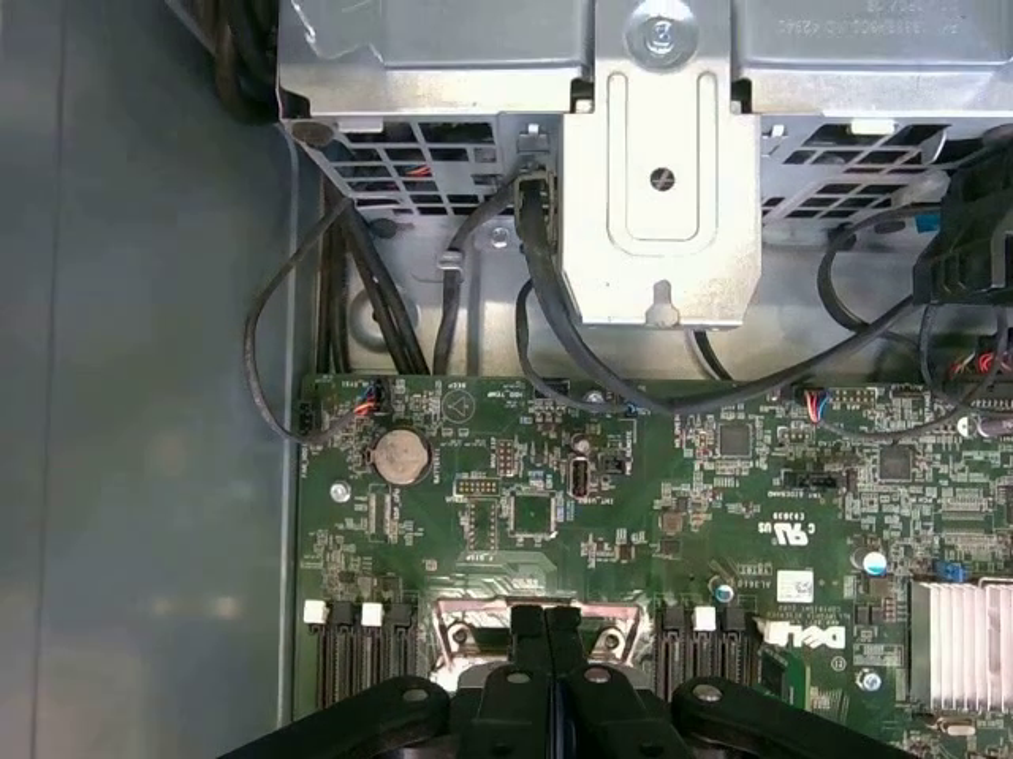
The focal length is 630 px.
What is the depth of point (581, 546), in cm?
23.1
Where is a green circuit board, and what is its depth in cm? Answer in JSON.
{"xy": [472, 497], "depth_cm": 23.4}
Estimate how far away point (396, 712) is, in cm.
10.0
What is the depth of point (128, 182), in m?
0.141
